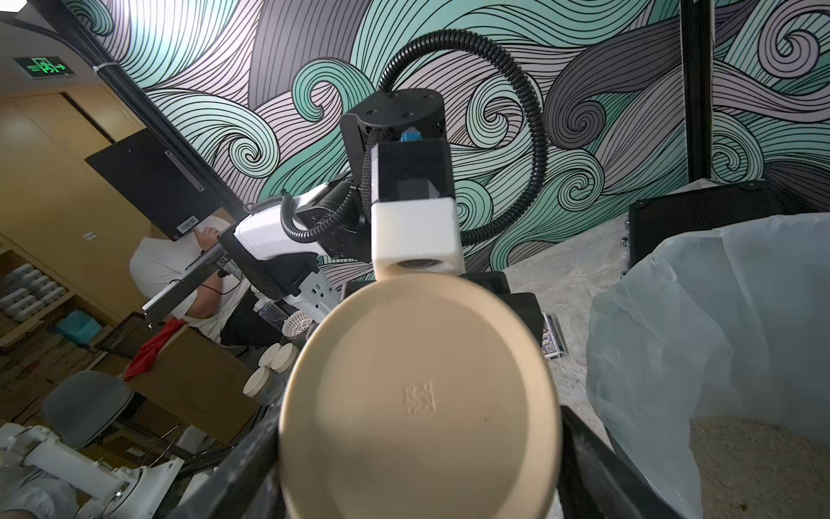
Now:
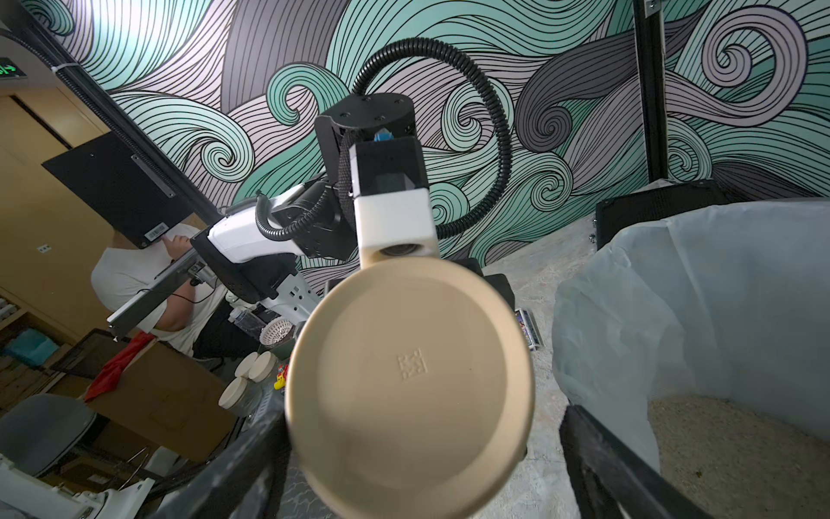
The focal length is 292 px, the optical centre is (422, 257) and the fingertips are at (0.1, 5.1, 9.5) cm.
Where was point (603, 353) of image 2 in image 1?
[643, 374]
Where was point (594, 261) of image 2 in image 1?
[634, 273]
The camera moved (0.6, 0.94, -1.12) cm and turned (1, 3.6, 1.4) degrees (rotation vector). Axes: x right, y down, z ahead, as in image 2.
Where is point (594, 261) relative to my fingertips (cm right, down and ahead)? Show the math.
Match in image 1: (634, 273)
Lens distortion: small
Without the rotation = (634, 273) rotated by (-1, -3.6, -1.4) degrees = (608, 273)
Shift in x = 608 - 594 = 14 px
Pixels from centre = 608 - 422 = 186 px
Depth = (focal length * move right - pixels from centre * move ahead) / shift = (292 * 0.6 - 186 * (-1.12)) / 14 = (175.2 - (-208.32)) / 14 = 383.52 / 14 = 27.4 cm
Right of the camera = (x - centre x) * depth / focal length = (594 - 422) * 27.4 / 292 = 16.1 cm
Down from the camera = (y - centre y) * depth / focal length = (261 - 257) * 27.4 / 292 = 0.4 cm
Offset = (right, down, depth) - fingertips = (16.1, 0.4, 27.4) - (0.1, 5.1, 9.5) = (16.0, -4.7, 17.9) cm
Would the fingertips close on that exact spot? no
